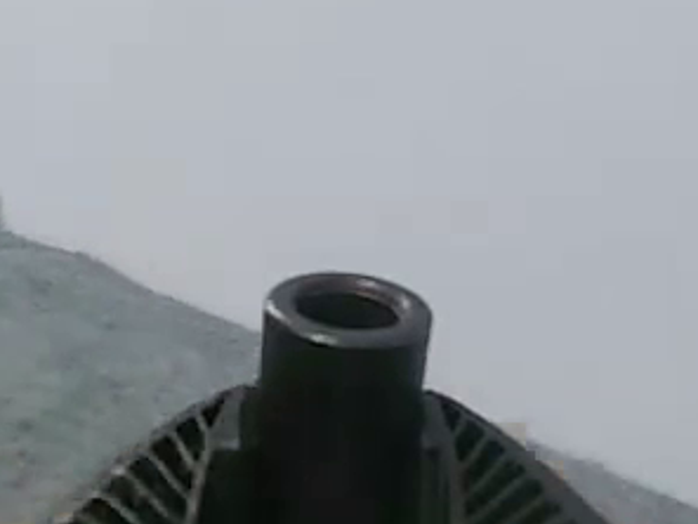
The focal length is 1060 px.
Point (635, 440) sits 38.6 centimeters from the camera.
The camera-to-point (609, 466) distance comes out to 39.1 centimeters.
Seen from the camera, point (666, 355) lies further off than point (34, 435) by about 6.8 centimeters.
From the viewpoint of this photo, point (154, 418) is 33.7 centimeters away.
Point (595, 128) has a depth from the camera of 37.8 centimeters.
